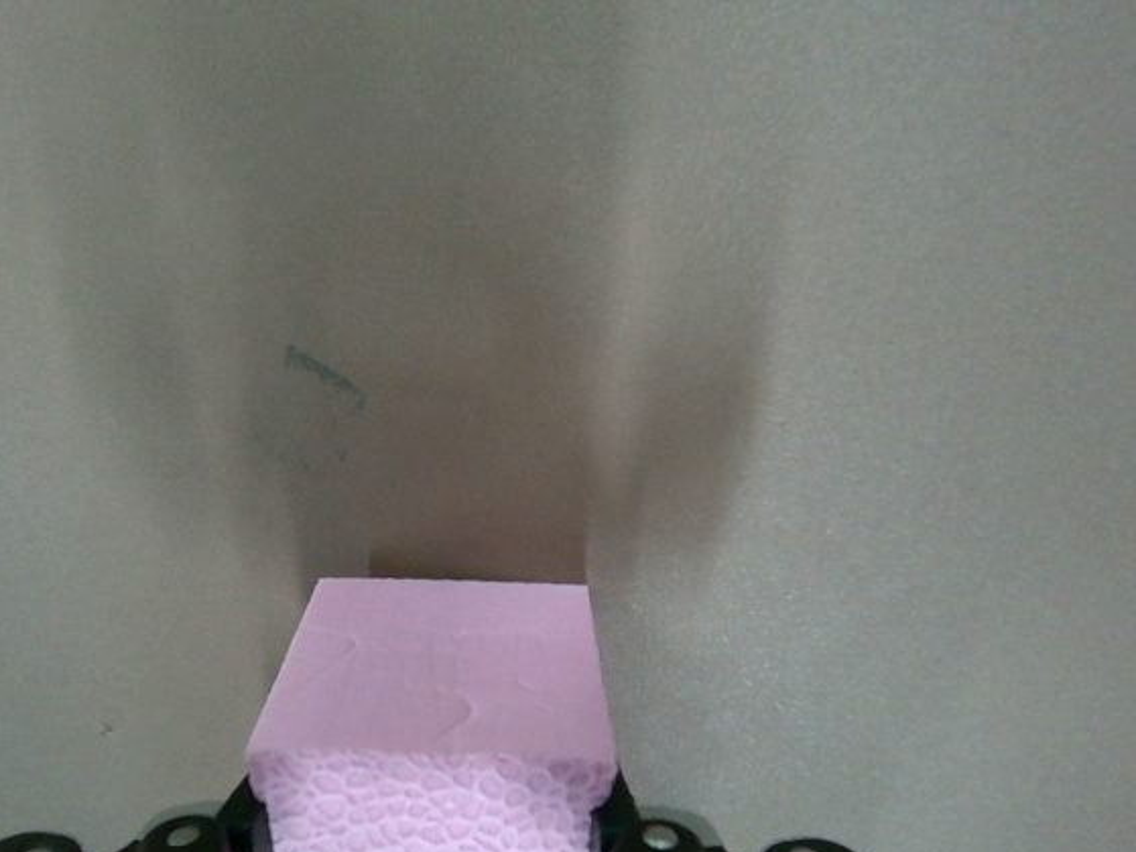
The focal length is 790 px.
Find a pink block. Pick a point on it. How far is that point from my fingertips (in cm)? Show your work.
Where the fingertips would meet: at (442, 794), depth ~ 16.4 cm
Pink block: at (437, 783), depth ~ 12.3 cm
Forward = object depth - fingertip depth = 12.3 - 16.4 = -4.1 cm
Right of the fingertips ~ 0.2 cm
Down from the fingertips ~ -1.8 cm
Straight-line distance = sqrt(forward**2 + right**2 + down**2) = sqrt((-4.1)**2 + 0.2**2 + (-1.8)**2) = 4.5 cm
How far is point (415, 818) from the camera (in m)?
0.125
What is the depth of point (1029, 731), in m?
0.170
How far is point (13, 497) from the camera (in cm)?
19.2
